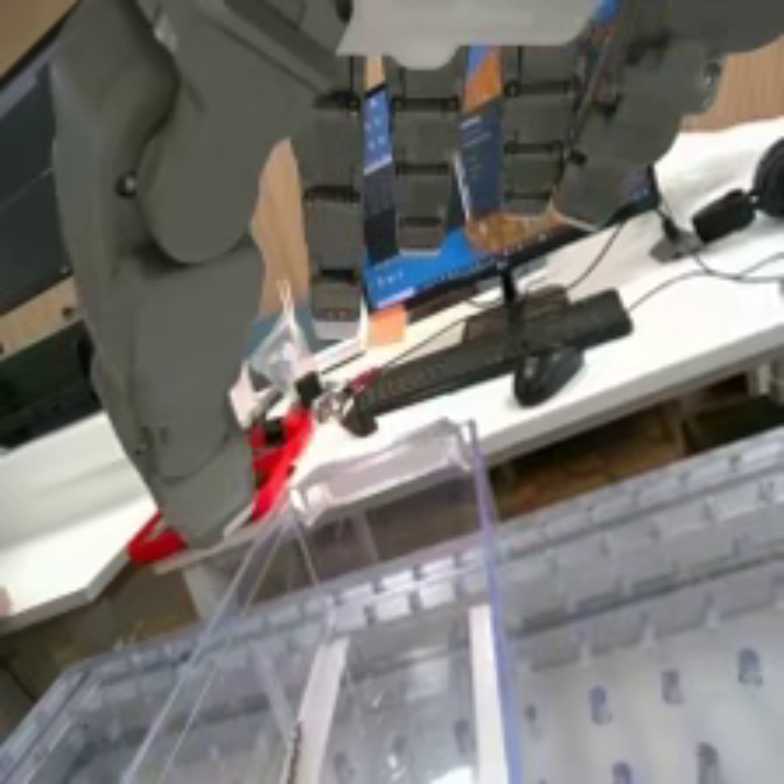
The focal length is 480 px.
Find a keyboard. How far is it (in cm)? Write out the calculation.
Pixel: (491, 348)
Opposite edges: (355, 400), (617, 300)
Span in the image = sqrt((617 - 355)^2 + (400 - 300)^2) = 280 px
Actual span: about 43.6 cm
Depth = focal length * actual span / span in the image = 480 * 43.6 / 280 = 74.7 cm
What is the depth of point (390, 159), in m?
0.926
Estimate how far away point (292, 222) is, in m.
2.656
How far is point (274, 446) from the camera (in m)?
0.821
